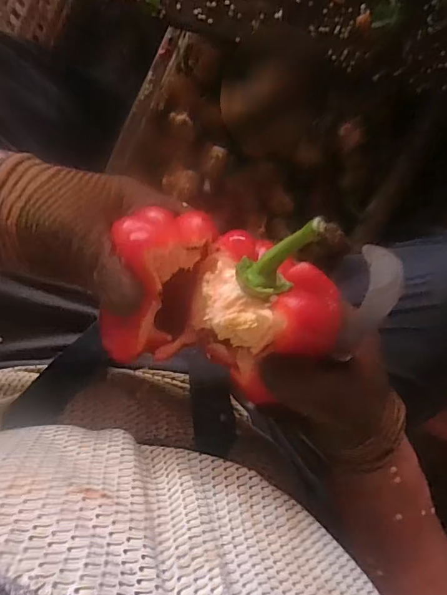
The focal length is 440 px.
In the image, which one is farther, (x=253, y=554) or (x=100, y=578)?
(x=253, y=554)

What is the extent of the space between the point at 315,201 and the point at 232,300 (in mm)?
446

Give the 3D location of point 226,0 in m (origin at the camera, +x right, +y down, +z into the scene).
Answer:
(0.004, -0.308, 0.453)

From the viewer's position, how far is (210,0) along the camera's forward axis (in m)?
0.45

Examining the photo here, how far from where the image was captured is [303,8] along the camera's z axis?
1.508 ft

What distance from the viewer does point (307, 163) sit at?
0.61 m

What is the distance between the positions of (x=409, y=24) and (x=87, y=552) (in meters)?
0.55

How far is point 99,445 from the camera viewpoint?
9.89 inches

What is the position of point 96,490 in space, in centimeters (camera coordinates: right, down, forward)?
(-6.1, 9.3, 21.0)

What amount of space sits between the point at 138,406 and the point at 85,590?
157 mm

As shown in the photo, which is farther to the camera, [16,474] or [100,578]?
[16,474]

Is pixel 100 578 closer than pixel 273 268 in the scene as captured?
Yes

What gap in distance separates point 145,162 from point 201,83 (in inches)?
5.28

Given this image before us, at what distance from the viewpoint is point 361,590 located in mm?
253

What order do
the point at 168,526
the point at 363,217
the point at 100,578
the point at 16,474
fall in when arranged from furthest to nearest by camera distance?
1. the point at 363,217
2. the point at 168,526
3. the point at 16,474
4. the point at 100,578

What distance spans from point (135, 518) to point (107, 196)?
0.17 meters

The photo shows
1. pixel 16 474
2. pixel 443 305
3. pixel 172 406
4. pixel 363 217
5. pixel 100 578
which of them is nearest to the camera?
pixel 100 578

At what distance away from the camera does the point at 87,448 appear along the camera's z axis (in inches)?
9.65

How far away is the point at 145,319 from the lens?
261mm

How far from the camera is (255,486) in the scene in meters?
0.27

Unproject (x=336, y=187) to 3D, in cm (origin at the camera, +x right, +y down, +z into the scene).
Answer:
(16.4, -16.0, 63.3)

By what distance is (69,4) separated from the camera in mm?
721

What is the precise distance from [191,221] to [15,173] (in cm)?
10.4
